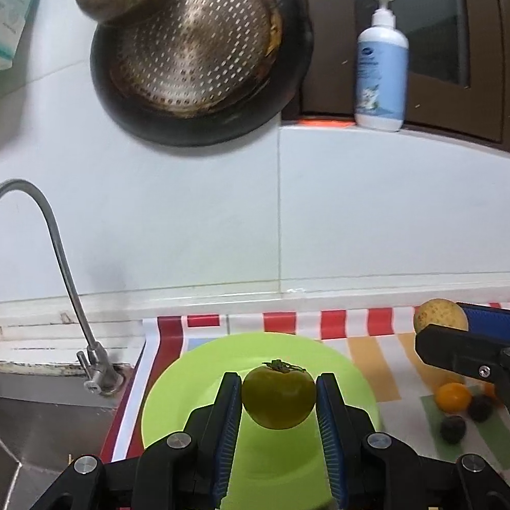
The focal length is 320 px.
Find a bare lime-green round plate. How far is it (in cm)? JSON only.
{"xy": [282, 487], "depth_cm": 21.6}
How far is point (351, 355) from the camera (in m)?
0.360
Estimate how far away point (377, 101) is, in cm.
29.0
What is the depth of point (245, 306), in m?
0.386
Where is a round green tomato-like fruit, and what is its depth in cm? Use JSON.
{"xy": [279, 398], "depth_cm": 11.5}
